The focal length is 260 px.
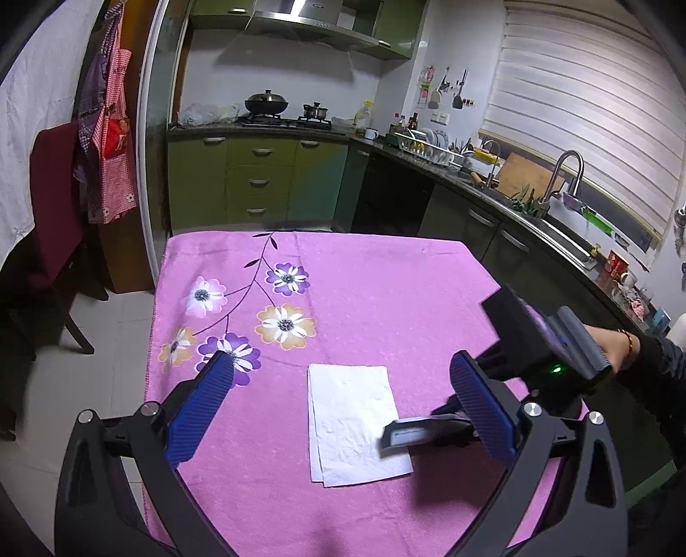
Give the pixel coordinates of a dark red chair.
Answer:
(51,223)

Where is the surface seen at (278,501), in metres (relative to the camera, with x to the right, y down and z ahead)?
(-0.051, 0.181, 0.155)

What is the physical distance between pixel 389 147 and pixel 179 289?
1.705 metres

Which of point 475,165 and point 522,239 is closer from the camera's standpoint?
point 522,239

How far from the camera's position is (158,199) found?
4.019 ft

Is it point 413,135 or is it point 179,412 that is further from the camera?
point 413,135

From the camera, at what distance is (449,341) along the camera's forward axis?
0.351m

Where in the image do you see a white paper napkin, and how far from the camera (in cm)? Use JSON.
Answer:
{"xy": [353, 421], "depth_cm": 23.2}

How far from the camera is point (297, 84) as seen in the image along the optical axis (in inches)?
67.91

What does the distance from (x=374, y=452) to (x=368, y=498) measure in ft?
0.158

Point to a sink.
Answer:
[561,239]

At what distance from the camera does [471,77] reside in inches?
50.49

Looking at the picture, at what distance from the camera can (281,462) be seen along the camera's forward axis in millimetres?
186

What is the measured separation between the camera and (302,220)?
2.021 meters

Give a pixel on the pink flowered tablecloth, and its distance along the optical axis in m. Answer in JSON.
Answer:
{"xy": [386, 300], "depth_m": 0.392}

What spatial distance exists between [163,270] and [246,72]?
2.050 meters

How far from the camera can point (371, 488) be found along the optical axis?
179 millimetres

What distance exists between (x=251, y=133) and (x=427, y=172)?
110.7cm

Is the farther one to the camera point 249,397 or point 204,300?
point 204,300

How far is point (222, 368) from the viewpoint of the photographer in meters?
0.099

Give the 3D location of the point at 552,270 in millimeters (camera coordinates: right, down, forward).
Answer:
(750, -39, 712)
